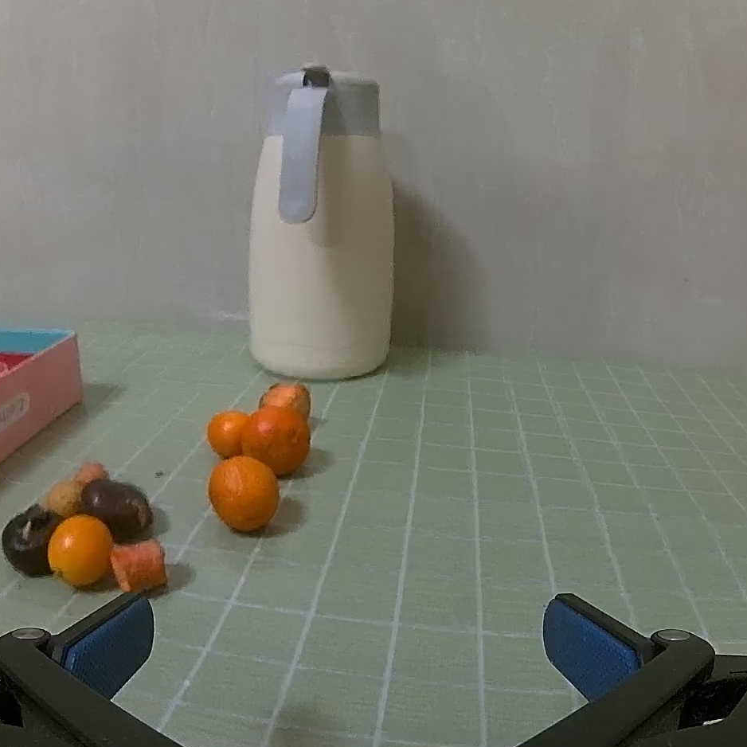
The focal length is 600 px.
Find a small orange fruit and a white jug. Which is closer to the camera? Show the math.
Small orange fruit: pixel (242, 484), depth: about 29.3 cm
White jug: pixel (322, 233), depth: about 44.7 cm
Comparison: 29.3 < 44.7
Closer to the camera: small orange fruit
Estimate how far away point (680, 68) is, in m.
0.447
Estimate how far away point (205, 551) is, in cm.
29.4
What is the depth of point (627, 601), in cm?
26.0
